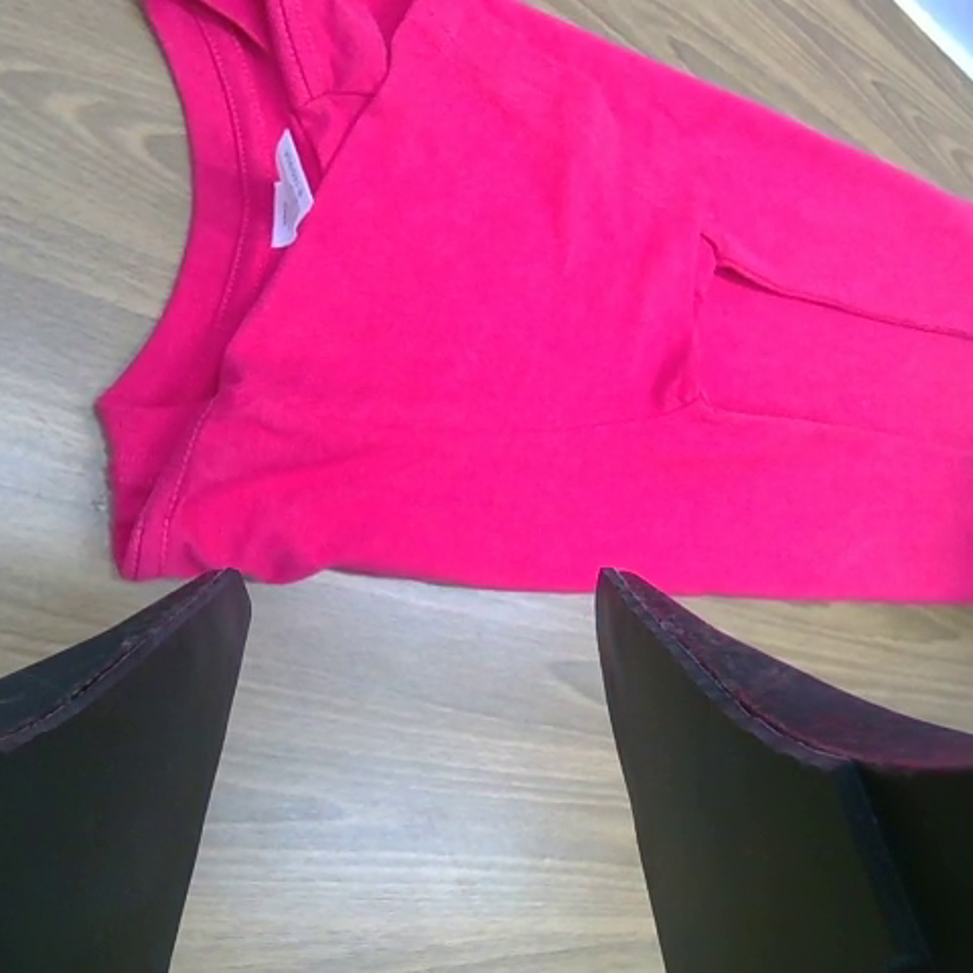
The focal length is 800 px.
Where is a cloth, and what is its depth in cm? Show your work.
Position in the image: (592, 315)
Opposite edges: (592, 587), (608, 42)
Span in pixels = sqrt((608 - 592)**2 + (587 - 42)**2) = 545 px
True span ~ 25.0 cm
Depth = focal length * true span / span in pixels = 800 * 25.0 / 545 = 36.7 cm
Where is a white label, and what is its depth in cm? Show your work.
Position in the image: (294, 201)
Opposite edges: (291, 244), (296, 149)
Span in pixels = sqrt((296 - 291)**2 + (244 - 149)**2) = 95 px
True span ~ 3.3 cm
Depth = focal length * true span / span in pixels = 800 * 3.3 / 95 = 27.8 cm
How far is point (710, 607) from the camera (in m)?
0.390
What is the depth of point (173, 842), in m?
0.114
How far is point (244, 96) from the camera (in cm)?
27.9
